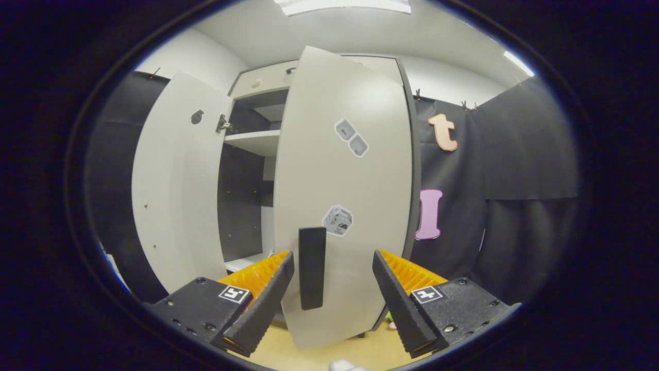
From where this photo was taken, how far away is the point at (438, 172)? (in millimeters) About 800 mm
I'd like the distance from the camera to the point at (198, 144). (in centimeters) About 30.0 cm
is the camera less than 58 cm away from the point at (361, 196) Yep
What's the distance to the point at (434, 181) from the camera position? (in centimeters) About 80.3 cm
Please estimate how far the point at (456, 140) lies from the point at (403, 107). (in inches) About 31.4 in
